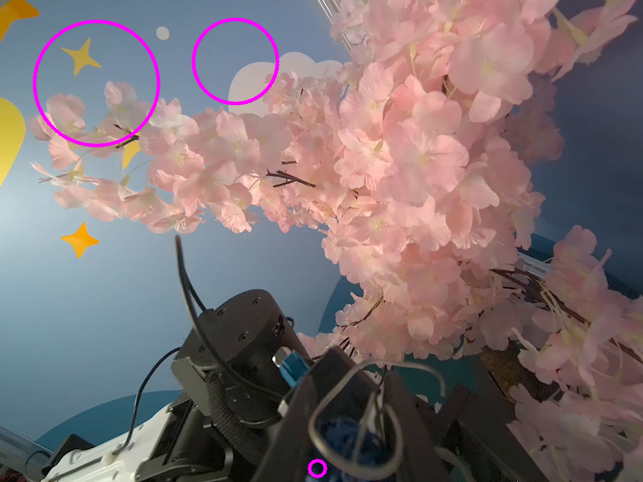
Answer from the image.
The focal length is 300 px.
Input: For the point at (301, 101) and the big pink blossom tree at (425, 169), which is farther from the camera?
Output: point at (301, 101)
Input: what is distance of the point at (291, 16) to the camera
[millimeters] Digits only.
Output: 631
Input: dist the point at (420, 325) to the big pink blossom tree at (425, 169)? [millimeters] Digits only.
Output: 162
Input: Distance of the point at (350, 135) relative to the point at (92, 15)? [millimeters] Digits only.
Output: 668
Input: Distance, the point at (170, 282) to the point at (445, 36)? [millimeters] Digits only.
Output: 690
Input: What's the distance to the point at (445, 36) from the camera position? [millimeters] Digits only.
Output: 151
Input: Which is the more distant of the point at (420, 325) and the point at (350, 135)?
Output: point at (420, 325)
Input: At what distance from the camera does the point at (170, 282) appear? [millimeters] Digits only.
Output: 688
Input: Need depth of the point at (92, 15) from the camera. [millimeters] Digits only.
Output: 563
